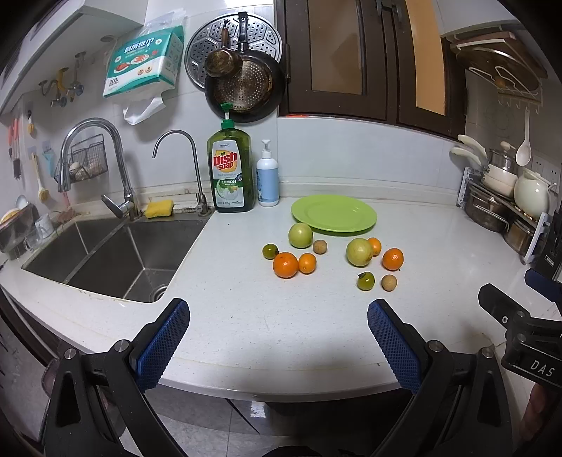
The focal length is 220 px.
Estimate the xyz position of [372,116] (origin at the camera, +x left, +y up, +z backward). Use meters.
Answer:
(-0.315, 0.408, -0.590)

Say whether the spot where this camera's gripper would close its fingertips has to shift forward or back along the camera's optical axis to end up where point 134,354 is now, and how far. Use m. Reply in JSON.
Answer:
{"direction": "back", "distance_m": 0.071}

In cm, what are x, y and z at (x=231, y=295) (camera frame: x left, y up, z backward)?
(7.2, -8.8, -32.0)

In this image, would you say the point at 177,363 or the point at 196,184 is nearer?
the point at 177,363

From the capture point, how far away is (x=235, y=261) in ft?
1.29

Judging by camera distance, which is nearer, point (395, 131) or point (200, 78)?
point (200, 78)

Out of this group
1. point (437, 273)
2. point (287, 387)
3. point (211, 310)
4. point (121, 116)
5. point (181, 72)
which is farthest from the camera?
point (121, 116)

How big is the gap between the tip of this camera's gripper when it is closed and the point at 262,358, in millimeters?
147

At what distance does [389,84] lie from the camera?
51.9 centimetres

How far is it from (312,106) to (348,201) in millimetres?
329

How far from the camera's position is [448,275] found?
32.8 centimetres

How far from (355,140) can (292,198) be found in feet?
0.89

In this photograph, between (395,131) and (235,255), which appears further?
(395,131)

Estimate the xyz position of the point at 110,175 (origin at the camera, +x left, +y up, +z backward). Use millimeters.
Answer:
(671, 251, -642)

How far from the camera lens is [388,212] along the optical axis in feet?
1.88

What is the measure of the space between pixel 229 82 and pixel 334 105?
0.34m

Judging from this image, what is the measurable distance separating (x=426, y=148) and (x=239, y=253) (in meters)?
0.69

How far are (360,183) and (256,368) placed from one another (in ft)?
2.02

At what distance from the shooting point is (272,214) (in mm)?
567

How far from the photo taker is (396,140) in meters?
0.57

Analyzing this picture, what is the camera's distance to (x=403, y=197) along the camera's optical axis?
25.56 inches

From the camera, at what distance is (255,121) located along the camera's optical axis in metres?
0.56

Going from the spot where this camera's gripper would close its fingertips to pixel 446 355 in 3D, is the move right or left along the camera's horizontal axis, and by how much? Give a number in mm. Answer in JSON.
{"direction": "right", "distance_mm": 65}

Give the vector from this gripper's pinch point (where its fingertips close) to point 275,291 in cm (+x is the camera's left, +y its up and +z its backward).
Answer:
(0.3, -4.7, -19.6)

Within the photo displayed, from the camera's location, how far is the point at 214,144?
1.585ft

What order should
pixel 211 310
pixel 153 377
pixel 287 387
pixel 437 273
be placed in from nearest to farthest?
pixel 153 377 → pixel 287 387 → pixel 211 310 → pixel 437 273

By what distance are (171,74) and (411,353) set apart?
71.6 centimetres
